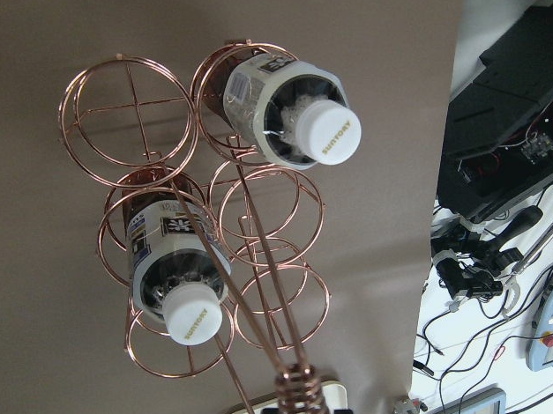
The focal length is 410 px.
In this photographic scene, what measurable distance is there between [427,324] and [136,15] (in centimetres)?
79.1

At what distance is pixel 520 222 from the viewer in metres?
0.779

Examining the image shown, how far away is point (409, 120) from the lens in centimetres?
50.2

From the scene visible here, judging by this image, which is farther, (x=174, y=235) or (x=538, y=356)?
(x=538, y=356)

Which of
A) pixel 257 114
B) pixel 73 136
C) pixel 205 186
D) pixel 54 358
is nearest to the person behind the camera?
pixel 257 114

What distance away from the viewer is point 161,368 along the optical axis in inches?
22.70

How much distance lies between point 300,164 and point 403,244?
376 mm

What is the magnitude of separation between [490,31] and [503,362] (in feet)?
2.677

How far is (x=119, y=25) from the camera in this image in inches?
14.76

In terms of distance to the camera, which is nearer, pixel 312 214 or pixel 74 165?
pixel 74 165

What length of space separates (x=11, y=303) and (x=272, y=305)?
0.318m

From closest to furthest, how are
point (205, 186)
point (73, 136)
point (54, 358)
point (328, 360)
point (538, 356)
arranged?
point (73, 136) < point (205, 186) < point (54, 358) < point (328, 360) < point (538, 356)

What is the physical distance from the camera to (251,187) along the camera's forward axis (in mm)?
485

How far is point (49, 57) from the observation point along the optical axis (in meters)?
0.371

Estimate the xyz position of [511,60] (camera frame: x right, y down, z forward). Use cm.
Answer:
(31.9, -20.0, 55.5)

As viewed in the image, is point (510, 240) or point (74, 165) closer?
point (74, 165)

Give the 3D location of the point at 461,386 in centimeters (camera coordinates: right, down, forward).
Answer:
(46.2, 44.8, 101.4)

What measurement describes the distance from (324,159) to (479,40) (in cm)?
48.8

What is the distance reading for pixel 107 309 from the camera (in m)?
0.508

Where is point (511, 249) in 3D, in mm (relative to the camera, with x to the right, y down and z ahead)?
(412, 75, 714)

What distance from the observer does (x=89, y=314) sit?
50.3 centimetres

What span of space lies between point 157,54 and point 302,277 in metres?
0.335

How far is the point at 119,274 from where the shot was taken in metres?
0.489
